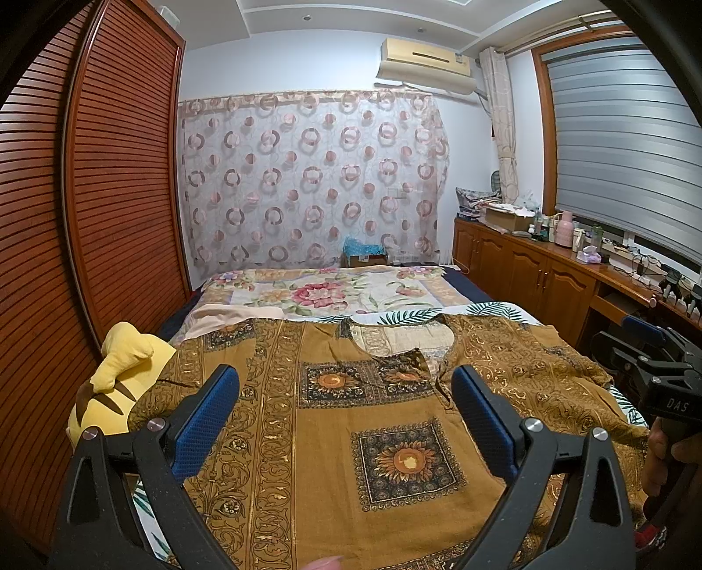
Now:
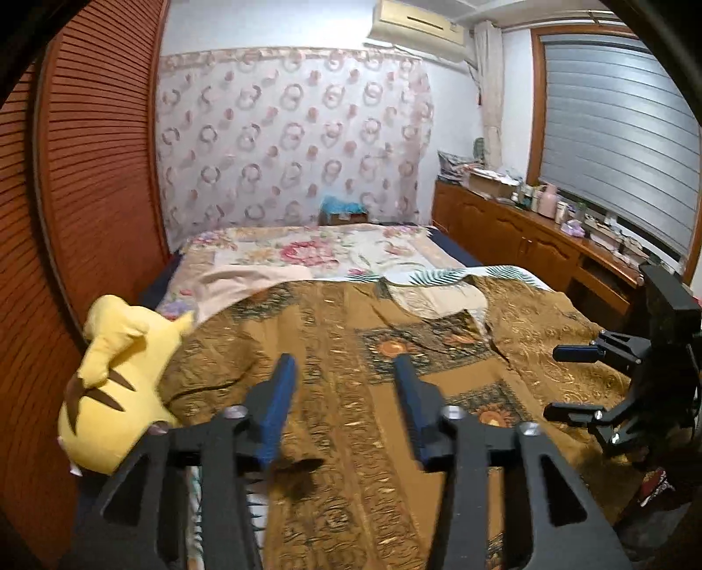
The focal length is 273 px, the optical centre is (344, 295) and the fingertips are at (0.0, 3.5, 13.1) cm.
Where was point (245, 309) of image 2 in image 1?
[216, 337]
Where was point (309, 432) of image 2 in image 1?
[232, 433]
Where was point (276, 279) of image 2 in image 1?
[246, 317]
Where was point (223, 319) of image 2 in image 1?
[194, 346]
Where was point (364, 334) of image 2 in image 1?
[310, 367]
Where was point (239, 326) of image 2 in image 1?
[206, 352]
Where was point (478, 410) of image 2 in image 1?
[398, 446]
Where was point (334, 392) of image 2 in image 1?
[261, 410]
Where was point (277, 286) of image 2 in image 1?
[244, 322]
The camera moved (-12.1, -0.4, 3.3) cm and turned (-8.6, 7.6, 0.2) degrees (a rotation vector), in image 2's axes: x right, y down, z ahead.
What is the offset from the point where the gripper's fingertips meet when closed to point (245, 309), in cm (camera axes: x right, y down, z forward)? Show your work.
Match in image 1: (216, 337)
Lens distortion: too large to triangulate
Depth by eye ≈ 31.8 cm
Right of the camera ≈ -12.1 cm
Down from the camera ≈ 1.7 cm
From the fingertips = (right, down, depth) - fingertips = (-12.1, 1.7, 31.8) - (0.0, 3.5, 13.1) = (-12.1, -1.8, 18.7) cm
Would closing now pinch that exact spot? no
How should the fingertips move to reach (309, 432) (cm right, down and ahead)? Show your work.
Match in image 1: (232, 433)
Lens distortion: too large to triangulate
Depth by eye ≈ 21.3 cm
Right of the camera ≈ -3.0 cm
Down from the camera ≈ 11.8 cm
From the fingertips = (right, down, depth) - fingertips = (-3.0, 11.8, 21.3) - (0.0, 3.5, 13.1) = (-3.0, 8.3, 8.2) cm
Would closing now pinch that exact spot? no
